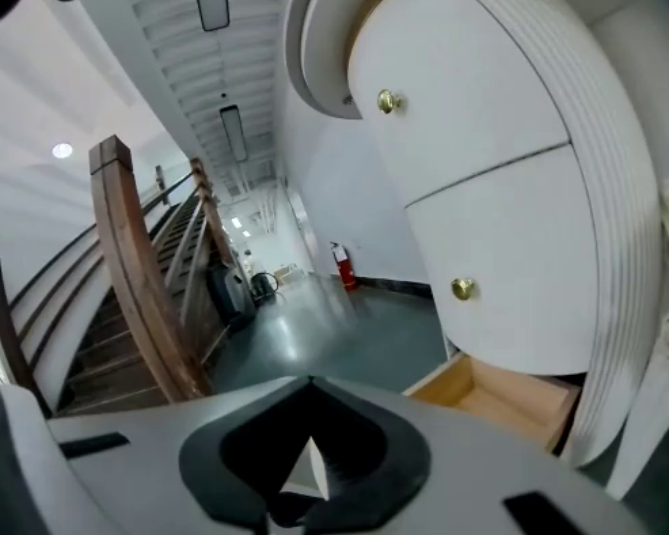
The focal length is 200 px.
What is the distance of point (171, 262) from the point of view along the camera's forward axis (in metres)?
1.06

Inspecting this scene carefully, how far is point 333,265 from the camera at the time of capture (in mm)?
2743

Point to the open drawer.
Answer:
[502,399]

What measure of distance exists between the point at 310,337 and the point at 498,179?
1250 mm

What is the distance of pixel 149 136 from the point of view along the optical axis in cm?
291.4

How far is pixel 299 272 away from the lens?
4.48m

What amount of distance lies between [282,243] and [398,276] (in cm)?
365.1

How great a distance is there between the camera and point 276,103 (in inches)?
90.47

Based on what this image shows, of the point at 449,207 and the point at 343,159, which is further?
the point at 343,159

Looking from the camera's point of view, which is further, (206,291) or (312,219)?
(312,219)

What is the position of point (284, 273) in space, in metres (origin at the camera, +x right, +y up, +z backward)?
(-1.085, -0.128, -4.348)

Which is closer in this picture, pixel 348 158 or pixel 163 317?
pixel 163 317

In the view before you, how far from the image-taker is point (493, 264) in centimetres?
18.4

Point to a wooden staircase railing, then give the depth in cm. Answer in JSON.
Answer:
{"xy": [136, 277], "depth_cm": 58.1}

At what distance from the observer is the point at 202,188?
254.7 cm

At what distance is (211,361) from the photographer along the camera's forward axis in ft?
3.66

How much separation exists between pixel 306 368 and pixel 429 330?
581mm

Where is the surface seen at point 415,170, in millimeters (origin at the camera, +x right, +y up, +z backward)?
(97, 114, -225)

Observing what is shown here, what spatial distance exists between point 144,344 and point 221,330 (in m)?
1.11
